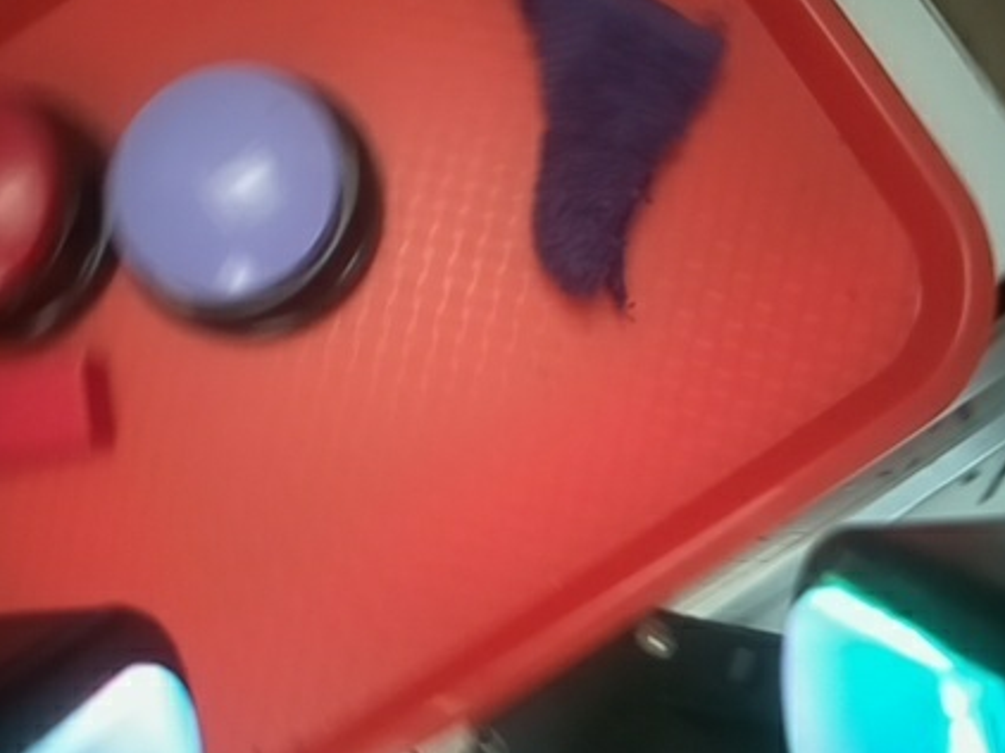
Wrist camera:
**Question:** From this photo, how wide is the lavender button?
**Answer:** 2.9 in or so.

